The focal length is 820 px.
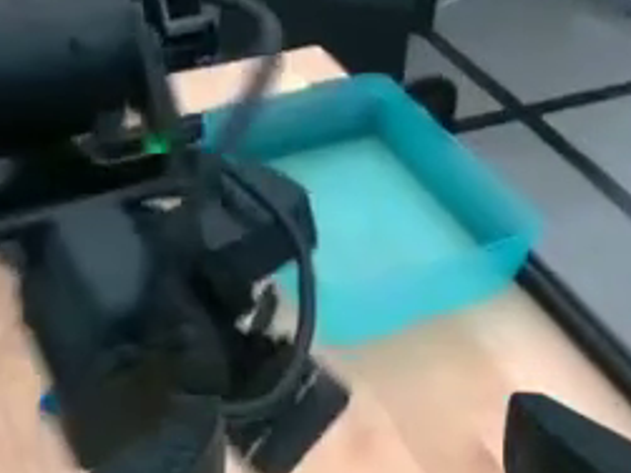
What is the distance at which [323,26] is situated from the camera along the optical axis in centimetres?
218.9

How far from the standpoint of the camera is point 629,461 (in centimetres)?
8.3

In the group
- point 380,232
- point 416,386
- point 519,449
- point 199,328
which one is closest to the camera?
point 519,449

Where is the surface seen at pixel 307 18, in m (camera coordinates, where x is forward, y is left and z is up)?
(2.188, 0.023, 0.570)

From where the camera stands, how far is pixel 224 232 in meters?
0.363

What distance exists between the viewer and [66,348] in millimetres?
256

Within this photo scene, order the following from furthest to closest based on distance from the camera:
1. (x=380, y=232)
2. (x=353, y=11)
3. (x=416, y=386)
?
1. (x=353, y=11)
2. (x=380, y=232)
3. (x=416, y=386)

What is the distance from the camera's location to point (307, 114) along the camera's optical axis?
2.525 ft

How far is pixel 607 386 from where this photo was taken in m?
0.582

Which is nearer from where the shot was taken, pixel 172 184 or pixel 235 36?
pixel 172 184

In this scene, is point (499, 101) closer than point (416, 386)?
No

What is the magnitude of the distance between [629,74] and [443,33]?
62.7 centimetres

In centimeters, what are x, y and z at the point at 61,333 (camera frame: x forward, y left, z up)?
(25.9, 8.2, -3.1)

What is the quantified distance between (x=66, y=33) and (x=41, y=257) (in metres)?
0.074

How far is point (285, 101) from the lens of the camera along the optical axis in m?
0.754

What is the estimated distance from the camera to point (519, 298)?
64.7 cm

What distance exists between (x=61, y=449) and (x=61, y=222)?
297 millimetres

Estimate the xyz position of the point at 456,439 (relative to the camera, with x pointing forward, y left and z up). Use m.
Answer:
(0.539, -0.093, -0.135)

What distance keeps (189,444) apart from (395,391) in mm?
495

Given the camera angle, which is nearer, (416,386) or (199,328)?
(199,328)

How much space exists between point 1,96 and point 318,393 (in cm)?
16.9

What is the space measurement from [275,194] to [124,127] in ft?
0.325

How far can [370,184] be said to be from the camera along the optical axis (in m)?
0.752
